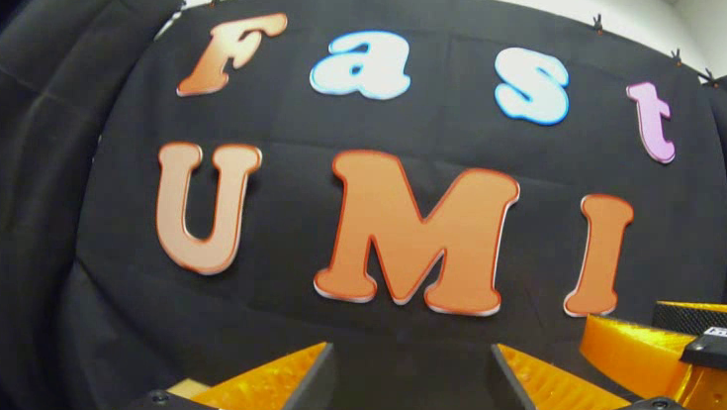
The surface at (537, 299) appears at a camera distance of 53.2 cm.
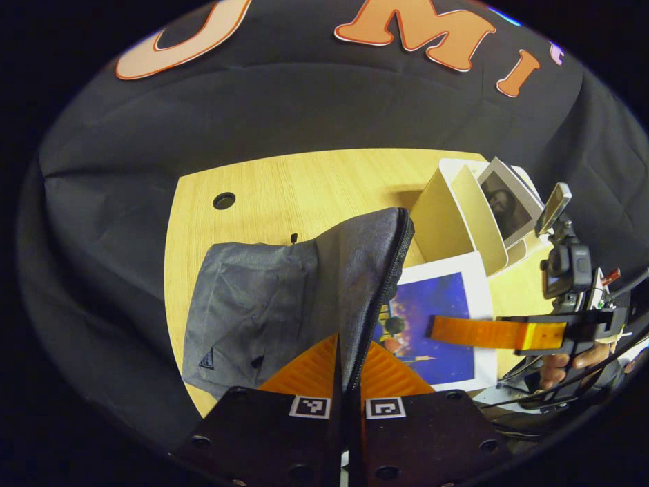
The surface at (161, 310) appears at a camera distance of 37.8 cm.
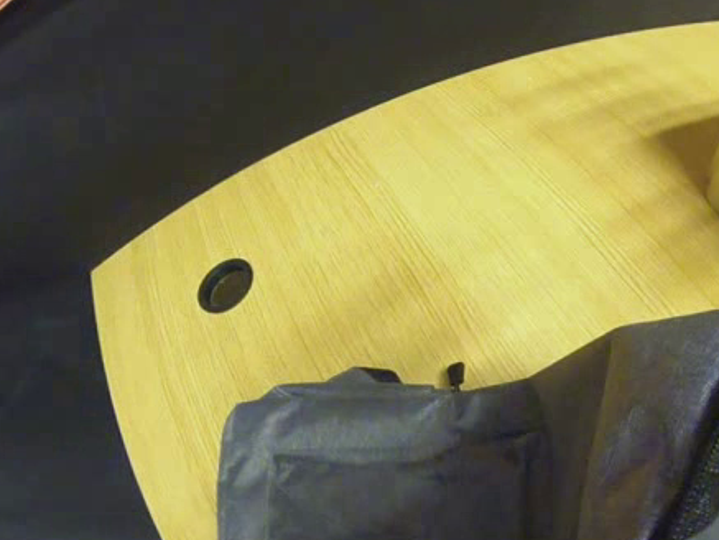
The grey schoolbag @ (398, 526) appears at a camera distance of 28.4 cm.
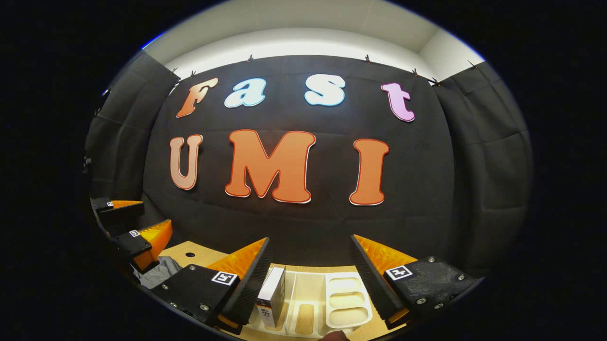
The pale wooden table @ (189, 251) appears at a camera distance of 51.3 cm.
